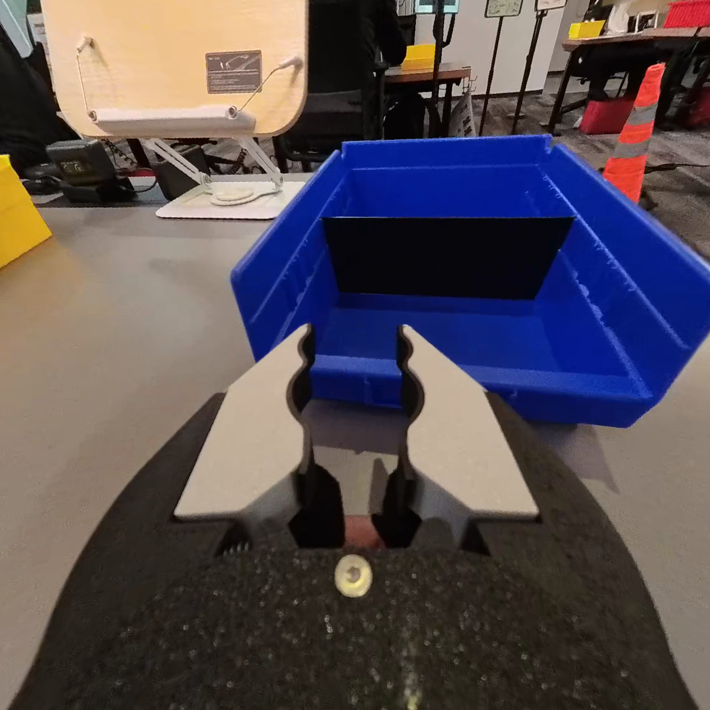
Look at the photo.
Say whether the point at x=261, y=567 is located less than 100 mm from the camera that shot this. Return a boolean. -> true
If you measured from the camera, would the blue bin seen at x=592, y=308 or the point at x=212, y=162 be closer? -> the blue bin seen at x=592, y=308
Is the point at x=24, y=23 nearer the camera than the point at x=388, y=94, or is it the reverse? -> the point at x=388, y=94
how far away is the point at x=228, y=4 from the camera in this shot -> 354 mm
